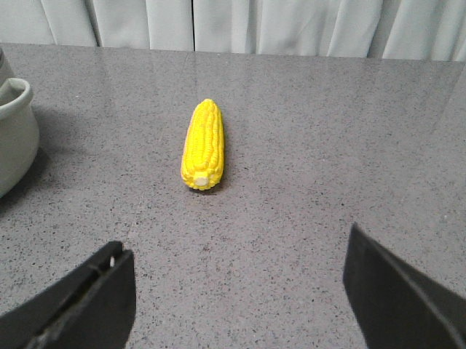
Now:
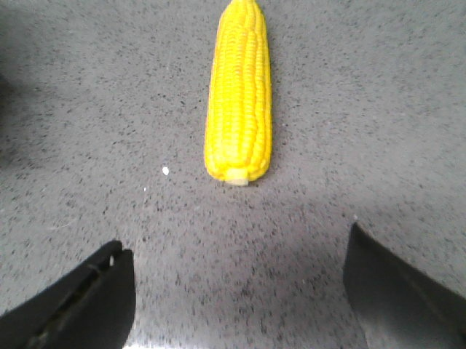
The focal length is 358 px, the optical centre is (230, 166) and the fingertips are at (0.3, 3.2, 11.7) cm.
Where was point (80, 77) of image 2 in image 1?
[102, 144]
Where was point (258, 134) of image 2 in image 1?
[213, 153]
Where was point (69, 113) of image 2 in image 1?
[93, 161]
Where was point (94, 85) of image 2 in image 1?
[111, 148]
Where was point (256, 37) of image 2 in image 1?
[214, 115]
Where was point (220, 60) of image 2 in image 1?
[192, 124]
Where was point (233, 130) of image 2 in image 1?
[198, 150]
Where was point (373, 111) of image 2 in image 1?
[289, 158]
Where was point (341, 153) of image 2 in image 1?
[270, 178]
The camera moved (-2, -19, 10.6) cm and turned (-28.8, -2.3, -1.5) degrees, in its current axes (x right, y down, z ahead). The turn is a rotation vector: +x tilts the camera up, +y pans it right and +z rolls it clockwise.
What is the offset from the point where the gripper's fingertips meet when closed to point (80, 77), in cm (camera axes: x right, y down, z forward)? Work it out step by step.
In image 1: (102, 144)
Lens distortion: small
With the camera's turn undone = (102, 144) rotated by (28.8, 2.3, 1.5) degrees = (100, -63)
Disparity in y = -63 − 77 = -140 px
Pixels from centre = -63 − 166 = -229 px
Depth = (focal length × move down − pixels from centre × move ahead) / disparity = (358 × (-19) − (-229) × 10.6) / (-140) = (-6802 − (-2427.4)) / (-140) = -4374.6 / (-140) = 31.2 cm
Right of the camera = (x − centre x) × depth / focal length = (80 − 230) × 31.2 / 358 = -13.1 cm
Down from the camera = (y − centre y) × depth / focal length = (77 − 166) × 31.2 / 358 = -7.8 cm
From the fingertips = (right, down, depth) − fingertips = (-13.1, -7.8, 31.2) − (0.3, 3.2, 11.7) = (-13.4, -11.0, 19.5) cm
Between the fingers? no
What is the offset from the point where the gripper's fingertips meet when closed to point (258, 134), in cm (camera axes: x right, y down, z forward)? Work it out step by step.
In image 1: (213, 153)
Lens distortion: small
With the camera's turn undone = (213, 153) rotated by (28.8, 2.3, 1.5) degrees = (229, -48)
Disparity in y = -48 − 134 = -182 px
Pixels from centre = -48 − 166 = -214 px
Depth = (focal length × move down − pixels from centre × move ahead) / disparity = (358 × (-19) − (-214) × 10.6) / (-182) = (-6802 − (-2268.4)) / (-182) = -4533.6 / (-182) = 24.9 cm
Right of the camera = (x − centre x) × depth / focal length = (258 − 230) × 24.9 / 358 = 1.9 cm
Down from the camera = (y − centre y) × depth / focal length = (134 − 166) × 24.9 / 358 = -2.2 cm
From the fingertips = (right, down, depth) − fingertips = (1.9, -2.2, 24.9) − (0.3, 3.2, 11.7) = (1.6, -5.4, 13.2) cm
Between the fingers? no
